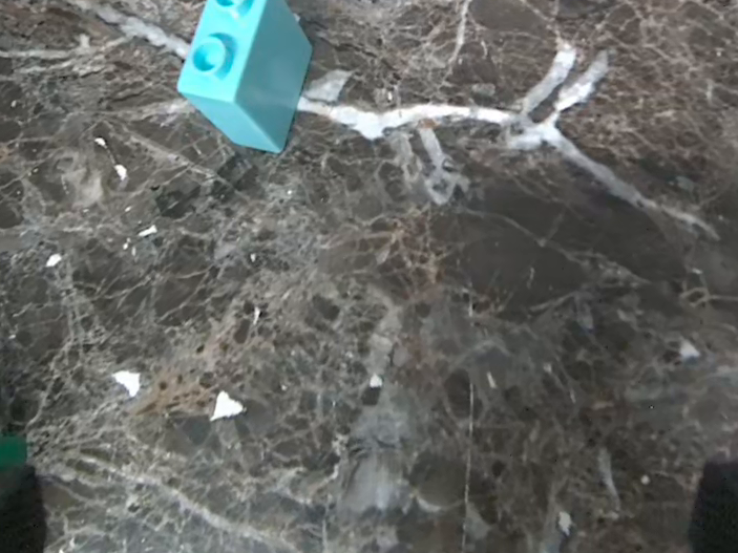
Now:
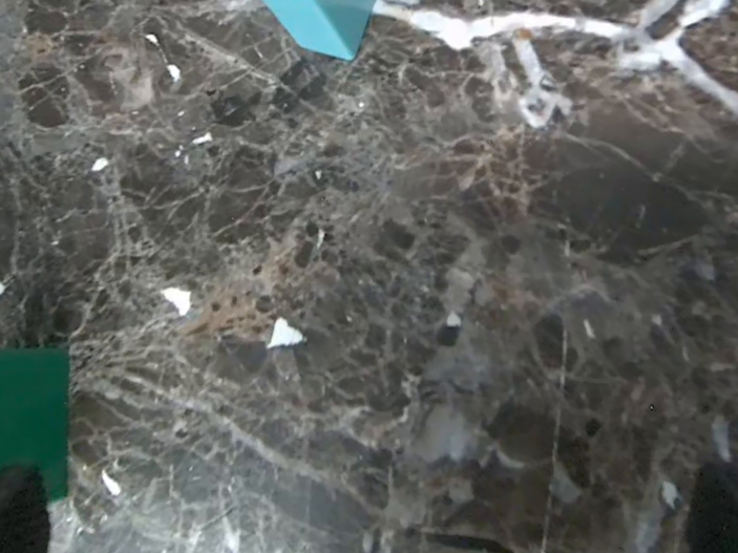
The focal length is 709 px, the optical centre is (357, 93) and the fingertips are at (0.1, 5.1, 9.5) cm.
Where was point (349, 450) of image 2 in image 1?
[287, 509]
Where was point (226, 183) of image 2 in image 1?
[170, 270]
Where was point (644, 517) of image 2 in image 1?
[544, 546]
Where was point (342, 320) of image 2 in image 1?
[278, 389]
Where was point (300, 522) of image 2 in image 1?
out of view
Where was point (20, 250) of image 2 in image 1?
out of view
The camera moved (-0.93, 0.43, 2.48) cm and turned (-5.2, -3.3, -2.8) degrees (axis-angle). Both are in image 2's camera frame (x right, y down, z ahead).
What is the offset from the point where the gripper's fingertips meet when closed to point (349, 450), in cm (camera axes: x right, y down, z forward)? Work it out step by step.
Match in image 1: (287, 509)
Lens distortion: small
Corrected for the turn = (287, 509) rotated by (5.2, 3.3, 2.8) degrees = (313, 422)
Disparity in x = 313 - 349 = -36 px
Pixels from centre = 313 - 357 = -44 px
Depth = (focal length * move right - pixels from centre * move ahead) / disparity = (709 * (-0.93) - (-44) * 2.48) / (-36) = (-659.37 - (-109.12)) / (-36) = -550.25 / (-36) = 15.3 cm
Right of the camera ~ -0.2 cm
Down from the camera ~ 7.2 cm
From the fingertips = (right, down, depth) - fingertips = (-0.2, 7.2, 15.3) - (0.1, 5.1, 9.5) = (-0.3, 2.1, 5.8) cm
If I closed now, would that point be between the fingertips? no
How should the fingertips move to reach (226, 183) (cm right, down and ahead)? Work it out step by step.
Match in image 1: (170, 270)
Lens distortion: small
Corrected for the turn = (170, 270) rotated by (5.2, 3.3, 2.8) degrees = (209, 193)
Disparity in x = 209 - 226 = -17 px
Pixels from centre = 209 - 357 = -148 px
Depth = (focal length * move right - pixels from centre * move ahead) / disparity = (709 * (-0.93) - (-148) * 2.48) / (-17) = (-659.37 - (-367.04)) / (-17) = -292.33 / (-17) = 17.2 cm
Right of the camera ~ -3.2 cm
Down from the camera ~ 2.0 cm
From the fingertips = (right, down, depth) - fingertips = (-3.2, 2.0, 17.2) - (0.1, 5.1, 9.5) = (-3.3, -3.1, 7.7) cm
If I closed now, would that point be between the fingertips? no
